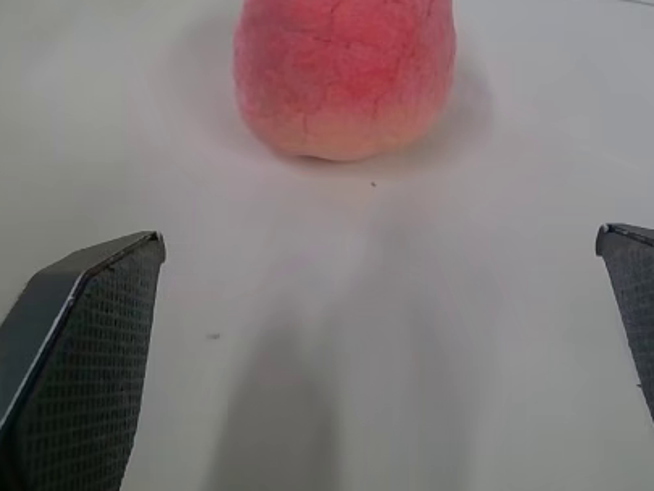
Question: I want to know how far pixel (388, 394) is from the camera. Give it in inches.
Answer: 5.1in

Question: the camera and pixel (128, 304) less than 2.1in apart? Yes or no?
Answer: no

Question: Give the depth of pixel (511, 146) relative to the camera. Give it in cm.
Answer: 18.3cm

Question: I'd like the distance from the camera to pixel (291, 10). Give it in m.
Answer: 0.147m

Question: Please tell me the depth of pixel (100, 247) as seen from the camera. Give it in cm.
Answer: 9.1cm

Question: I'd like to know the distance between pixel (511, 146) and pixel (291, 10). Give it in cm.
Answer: 7.6cm

